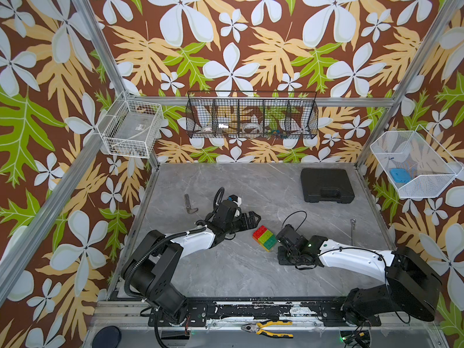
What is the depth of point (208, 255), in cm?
89.8
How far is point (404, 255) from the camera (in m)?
0.460
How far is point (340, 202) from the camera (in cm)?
104.8
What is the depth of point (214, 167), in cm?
122.0
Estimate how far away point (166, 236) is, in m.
0.514
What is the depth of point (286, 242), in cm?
68.9
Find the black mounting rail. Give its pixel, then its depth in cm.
(318, 311), 77.0 cm
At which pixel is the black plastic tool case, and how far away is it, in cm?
(337, 187), 104.8 cm
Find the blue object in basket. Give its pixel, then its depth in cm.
(400, 175), 81.8 cm
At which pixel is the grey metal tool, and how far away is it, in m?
(190, 210), 1.026 m
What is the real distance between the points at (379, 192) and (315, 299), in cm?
64.3
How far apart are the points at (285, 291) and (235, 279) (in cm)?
19.9
